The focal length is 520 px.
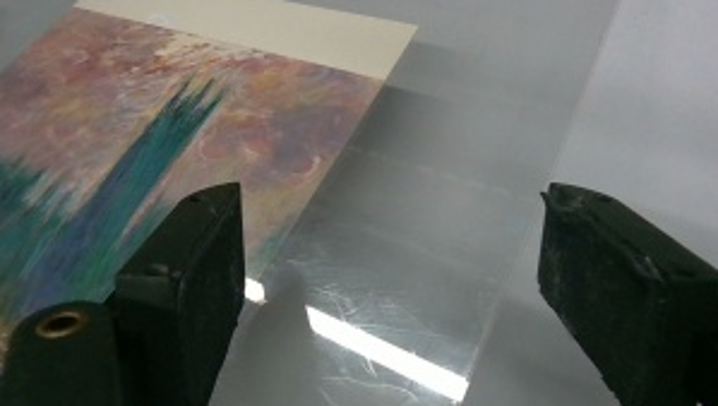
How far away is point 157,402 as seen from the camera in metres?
0.070

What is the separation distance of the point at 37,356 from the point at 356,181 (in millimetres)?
111

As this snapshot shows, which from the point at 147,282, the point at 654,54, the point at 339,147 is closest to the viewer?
the point at 147,282

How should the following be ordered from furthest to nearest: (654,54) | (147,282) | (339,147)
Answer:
1. (654,54)
2. (339,147)
3. (147,282)

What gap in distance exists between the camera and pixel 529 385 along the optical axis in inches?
5.06

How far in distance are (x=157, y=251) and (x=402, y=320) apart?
8.4 centimetres

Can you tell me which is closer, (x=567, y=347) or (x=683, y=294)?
(x=683, y=294)

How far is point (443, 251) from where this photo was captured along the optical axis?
5.77 inches

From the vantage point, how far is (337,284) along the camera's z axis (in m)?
0.151

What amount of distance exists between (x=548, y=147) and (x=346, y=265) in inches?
2.64

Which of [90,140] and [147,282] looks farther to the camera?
[90,140]

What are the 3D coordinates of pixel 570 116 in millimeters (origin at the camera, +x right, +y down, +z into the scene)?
(61, -25, 151)

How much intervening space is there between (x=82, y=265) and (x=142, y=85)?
6.0 cm

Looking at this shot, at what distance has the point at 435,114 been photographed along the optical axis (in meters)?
0.164

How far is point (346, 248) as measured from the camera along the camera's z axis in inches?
6.09

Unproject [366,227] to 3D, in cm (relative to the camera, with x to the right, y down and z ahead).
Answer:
(0.2, 0.7, 15.6)

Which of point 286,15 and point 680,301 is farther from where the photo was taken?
point 286,15

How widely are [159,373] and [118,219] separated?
2.76 inches

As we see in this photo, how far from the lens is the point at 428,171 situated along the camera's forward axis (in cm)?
15.7

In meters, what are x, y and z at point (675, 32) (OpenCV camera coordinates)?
(0.092, -0.050, 0.151)

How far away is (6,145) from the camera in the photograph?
15.2 cm

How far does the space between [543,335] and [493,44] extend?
0.092 m

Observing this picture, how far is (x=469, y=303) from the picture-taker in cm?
13.9
